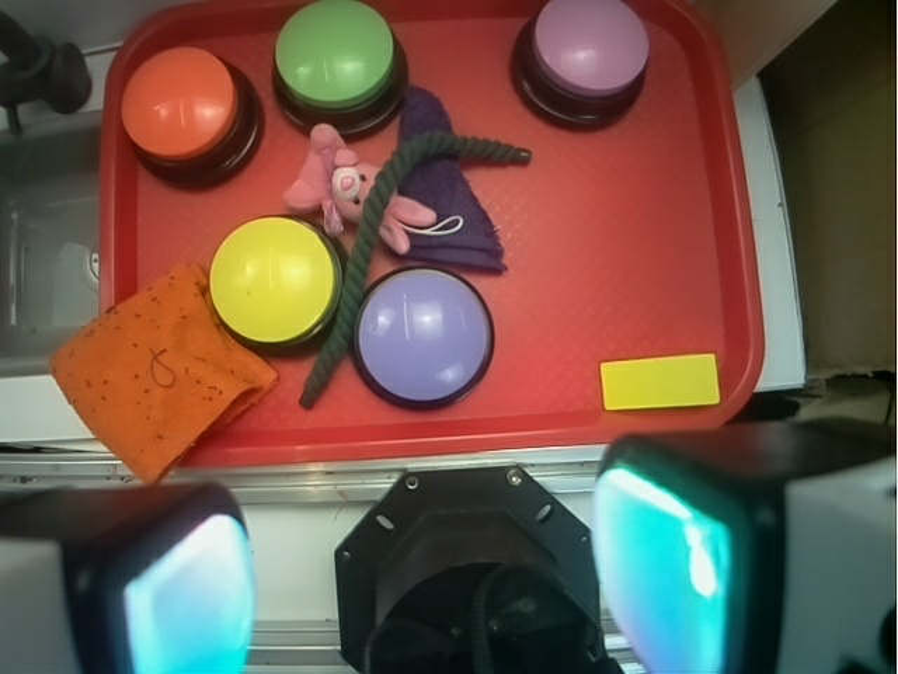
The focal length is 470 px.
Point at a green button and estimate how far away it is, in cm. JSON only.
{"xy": [334, 55], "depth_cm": 26.3}
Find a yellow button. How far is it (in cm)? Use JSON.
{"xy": [274, 280], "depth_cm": 25.9}
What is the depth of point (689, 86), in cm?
30.2
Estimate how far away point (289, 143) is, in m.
0.295
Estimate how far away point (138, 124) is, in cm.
26.6
